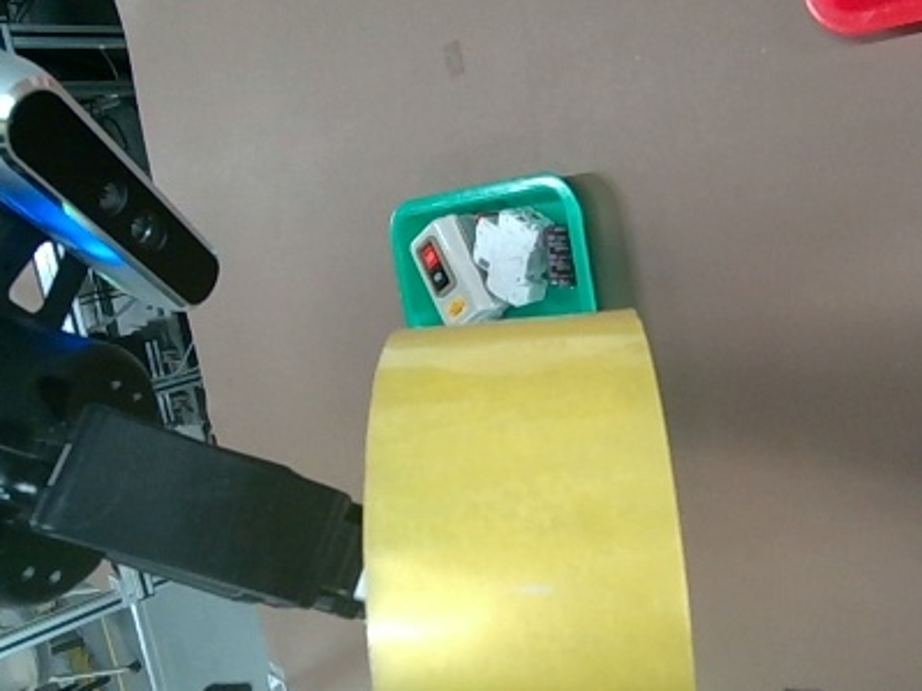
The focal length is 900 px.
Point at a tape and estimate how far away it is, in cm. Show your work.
Pixel: (530, 636)
Opposite edges: (369, 613), (684, 583)
Apparent span = sqrt((684 - 369)^2 + (613 - 583)^2) = 316 px
Physical span: about 4.7 cm
Distance from the camera = focal length * physical span / apparent span = 900 * 4.7 / 316 = 13.4 cm
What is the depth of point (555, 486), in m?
0.14
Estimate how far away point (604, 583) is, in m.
0.14
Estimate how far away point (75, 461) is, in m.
0.18
